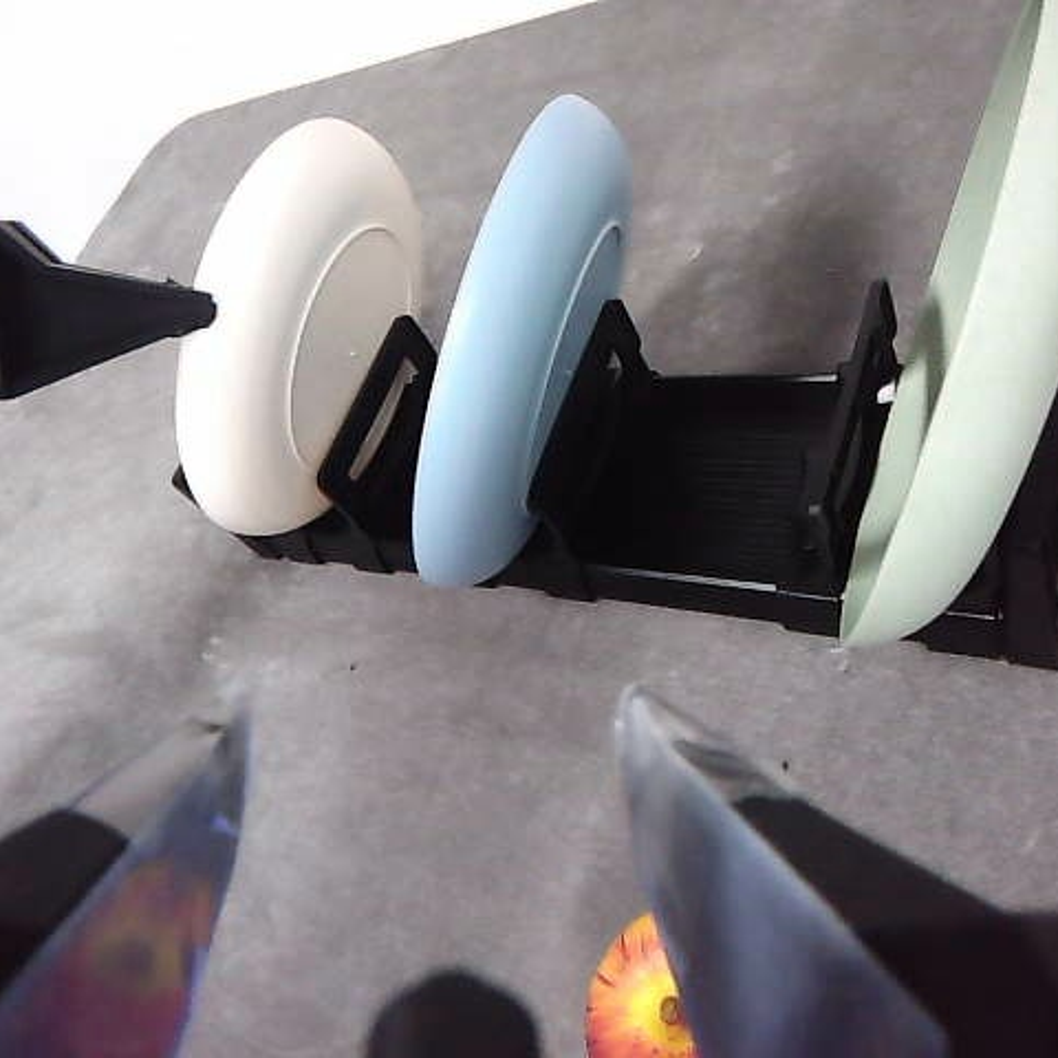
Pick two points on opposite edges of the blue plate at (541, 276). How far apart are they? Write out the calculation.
Real size ≈ 18.2 cm
Opposite edges: (432, 582), (603, 112)
Apparent size = √((603 - 432)² + (582 - 112)²) = 500 px
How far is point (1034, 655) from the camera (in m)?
0.335
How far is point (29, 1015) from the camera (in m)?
0.073
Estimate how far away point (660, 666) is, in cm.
41.2
